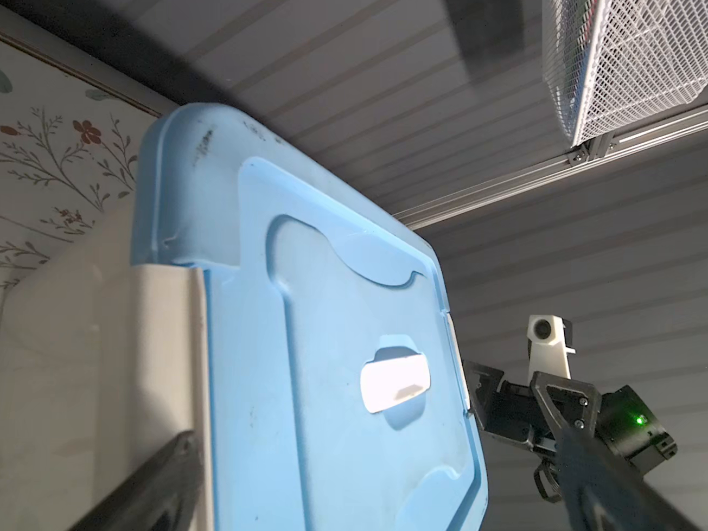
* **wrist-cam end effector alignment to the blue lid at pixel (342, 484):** Left: 0.016m, down: 0.077m.
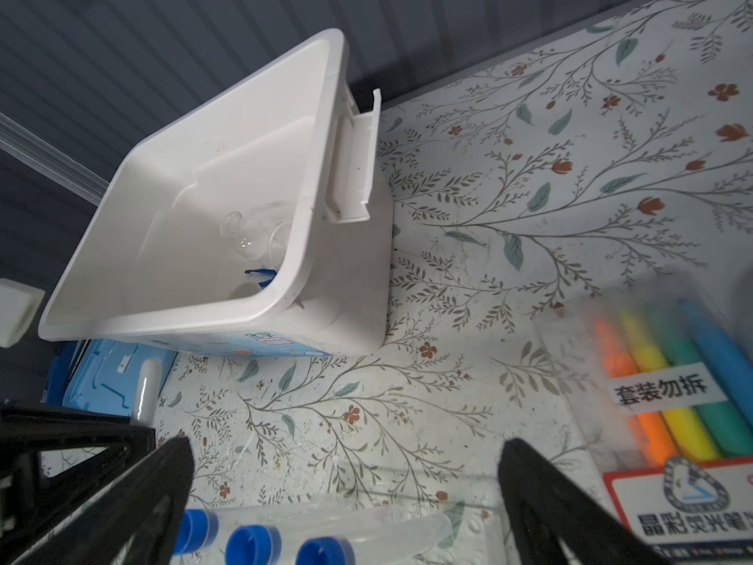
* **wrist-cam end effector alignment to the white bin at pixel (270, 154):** Left: 0.081m, up: 0.041m.
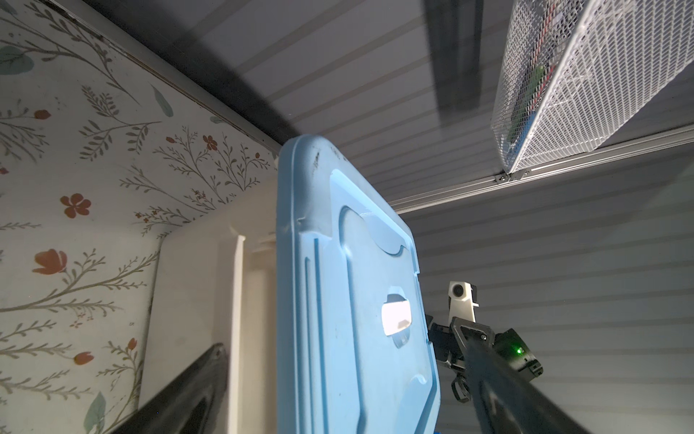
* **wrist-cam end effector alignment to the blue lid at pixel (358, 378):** Right: 0.008m, down: 0.066m.
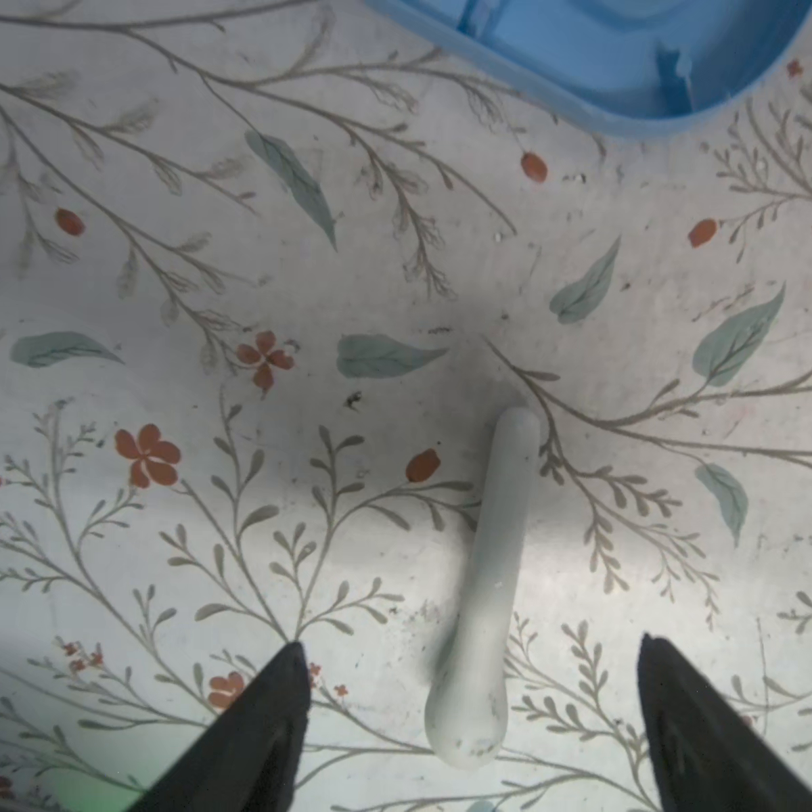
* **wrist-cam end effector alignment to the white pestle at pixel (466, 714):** Left: 0.001m, down: 0.042m.
